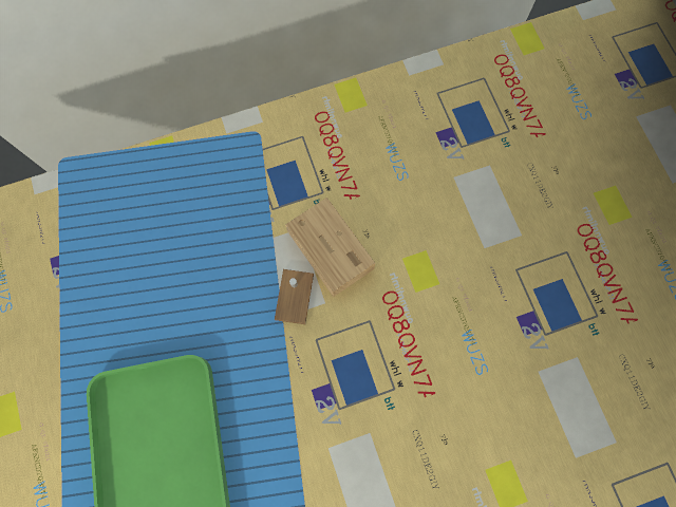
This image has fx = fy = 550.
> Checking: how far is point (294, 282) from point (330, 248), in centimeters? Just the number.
6.1
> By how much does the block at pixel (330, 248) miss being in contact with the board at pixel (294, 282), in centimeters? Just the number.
0.4
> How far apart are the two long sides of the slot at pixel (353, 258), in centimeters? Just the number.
1.0
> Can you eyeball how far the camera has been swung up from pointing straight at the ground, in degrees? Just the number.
15
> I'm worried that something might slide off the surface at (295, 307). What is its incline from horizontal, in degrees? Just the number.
0
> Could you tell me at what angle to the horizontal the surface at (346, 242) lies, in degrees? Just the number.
0
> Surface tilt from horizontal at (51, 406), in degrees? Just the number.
0
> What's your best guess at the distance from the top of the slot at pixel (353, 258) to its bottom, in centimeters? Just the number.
0.6
